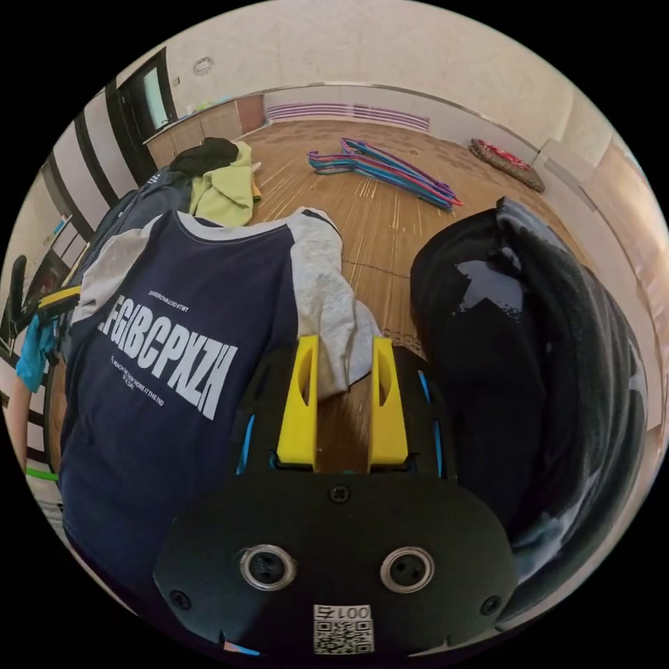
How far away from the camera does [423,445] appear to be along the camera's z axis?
0.197 ft

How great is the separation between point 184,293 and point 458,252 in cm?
28.9

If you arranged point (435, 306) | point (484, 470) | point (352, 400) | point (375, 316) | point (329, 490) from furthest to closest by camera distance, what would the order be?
point (375, 316) → point (352, 400) → point (435, 306) → point (484, 470) → point (329, 490)

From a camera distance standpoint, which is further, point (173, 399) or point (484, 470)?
point (173, 399)

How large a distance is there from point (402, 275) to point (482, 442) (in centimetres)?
20.6

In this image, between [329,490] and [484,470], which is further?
[484,470]

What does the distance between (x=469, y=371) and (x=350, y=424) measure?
0.11m

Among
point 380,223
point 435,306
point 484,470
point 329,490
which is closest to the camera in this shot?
point 329,490

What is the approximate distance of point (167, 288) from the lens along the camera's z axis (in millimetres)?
186

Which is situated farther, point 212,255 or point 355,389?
point 212,255

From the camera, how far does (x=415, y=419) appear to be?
0.226 feet

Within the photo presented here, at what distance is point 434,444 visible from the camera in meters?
0.06

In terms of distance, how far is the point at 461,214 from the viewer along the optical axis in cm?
32.4

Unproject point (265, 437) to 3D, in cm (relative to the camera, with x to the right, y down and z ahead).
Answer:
(-2.6, 3.5, 6.4)

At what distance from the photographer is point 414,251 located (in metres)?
0.26

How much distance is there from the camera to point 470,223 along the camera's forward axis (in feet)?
0.47

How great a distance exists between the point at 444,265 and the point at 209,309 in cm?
23.3

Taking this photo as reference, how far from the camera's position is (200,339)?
16.8 centimetres

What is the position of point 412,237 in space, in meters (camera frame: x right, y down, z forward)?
(0.120, -0.160, 0.270)

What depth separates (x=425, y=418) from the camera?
0.227ft

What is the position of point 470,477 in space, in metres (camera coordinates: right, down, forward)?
(0.082, 0.083, 0.084)

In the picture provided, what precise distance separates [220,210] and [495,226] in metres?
0.40

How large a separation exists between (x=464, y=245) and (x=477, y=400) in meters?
0.13
